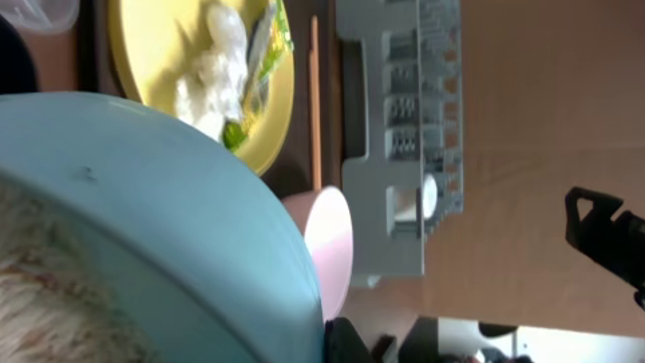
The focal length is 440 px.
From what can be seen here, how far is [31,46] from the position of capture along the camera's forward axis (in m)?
0.191

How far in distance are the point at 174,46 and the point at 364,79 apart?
303mm

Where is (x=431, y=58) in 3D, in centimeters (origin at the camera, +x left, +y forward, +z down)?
(-20.3, 81.5, -23.0)

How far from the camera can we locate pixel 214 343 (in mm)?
115

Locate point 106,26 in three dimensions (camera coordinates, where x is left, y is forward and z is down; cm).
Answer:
(11.2, 22.3, -8.1)

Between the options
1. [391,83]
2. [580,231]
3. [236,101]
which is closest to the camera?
[236,101]

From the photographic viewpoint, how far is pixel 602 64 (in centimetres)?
92.1

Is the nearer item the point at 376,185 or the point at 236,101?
the point at 236,101

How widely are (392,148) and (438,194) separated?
1.590 ft

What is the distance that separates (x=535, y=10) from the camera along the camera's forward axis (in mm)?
963

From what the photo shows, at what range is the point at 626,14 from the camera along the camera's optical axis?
0.900 metres

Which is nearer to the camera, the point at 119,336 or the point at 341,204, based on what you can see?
the point at 119,336

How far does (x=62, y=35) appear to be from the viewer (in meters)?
0.205

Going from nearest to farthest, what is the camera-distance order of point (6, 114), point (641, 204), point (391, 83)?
point (6, 114) < point (391, 83) < point (641, 204)

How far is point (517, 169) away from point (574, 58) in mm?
264

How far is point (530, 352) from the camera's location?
10.707 ft

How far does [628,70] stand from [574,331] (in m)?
0.573

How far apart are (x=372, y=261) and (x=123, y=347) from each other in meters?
0.459

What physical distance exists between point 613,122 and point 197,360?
3.430 ft

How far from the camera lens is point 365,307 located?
654mm

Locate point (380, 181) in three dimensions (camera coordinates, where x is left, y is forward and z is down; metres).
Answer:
(-0.072, 0.541, 0.000)

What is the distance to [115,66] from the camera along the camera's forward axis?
231 mm

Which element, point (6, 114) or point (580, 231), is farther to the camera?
point (580, 231)
